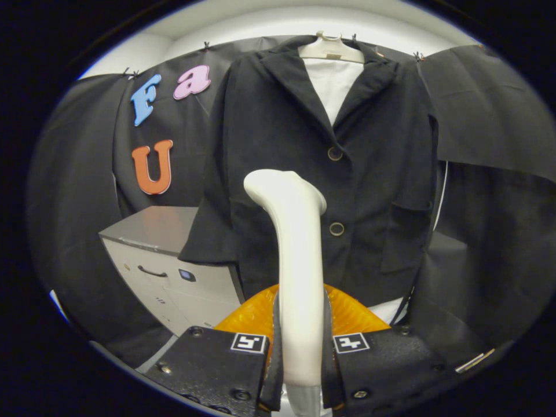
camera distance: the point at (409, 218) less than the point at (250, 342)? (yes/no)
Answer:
No
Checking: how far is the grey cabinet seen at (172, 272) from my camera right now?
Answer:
376mm
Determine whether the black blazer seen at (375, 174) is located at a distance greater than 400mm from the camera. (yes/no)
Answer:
No
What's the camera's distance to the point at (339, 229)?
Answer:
274mm
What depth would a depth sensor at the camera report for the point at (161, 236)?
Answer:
415mm
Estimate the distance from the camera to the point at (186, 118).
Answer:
689mm
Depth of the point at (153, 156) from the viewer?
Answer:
752mm
